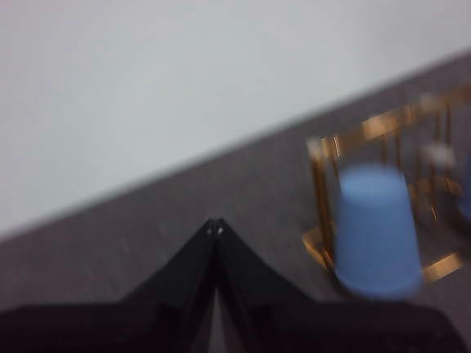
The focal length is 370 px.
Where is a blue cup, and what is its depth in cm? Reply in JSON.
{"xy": [377, 259], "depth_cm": 34.1}
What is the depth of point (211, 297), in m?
0.12
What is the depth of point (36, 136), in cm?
70.1
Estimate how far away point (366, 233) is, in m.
0.33
